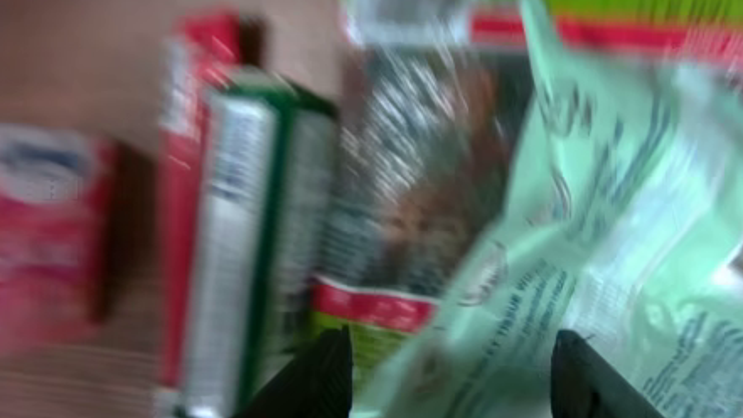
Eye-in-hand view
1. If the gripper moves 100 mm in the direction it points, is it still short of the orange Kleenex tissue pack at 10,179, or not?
no
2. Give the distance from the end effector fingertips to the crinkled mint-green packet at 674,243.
5 cm
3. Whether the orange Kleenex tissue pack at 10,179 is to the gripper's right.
no
